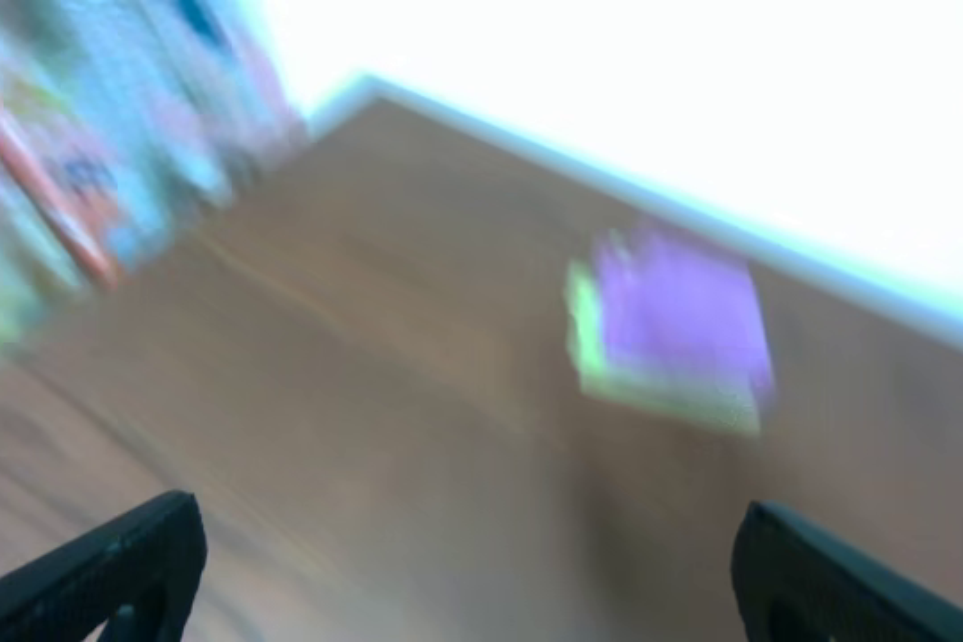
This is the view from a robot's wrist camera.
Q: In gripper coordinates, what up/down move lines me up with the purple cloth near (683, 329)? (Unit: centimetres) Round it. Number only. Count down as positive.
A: 14
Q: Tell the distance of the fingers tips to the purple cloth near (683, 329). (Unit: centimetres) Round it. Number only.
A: 43
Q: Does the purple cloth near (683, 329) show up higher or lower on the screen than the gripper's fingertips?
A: higher
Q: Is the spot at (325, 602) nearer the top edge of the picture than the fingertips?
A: no
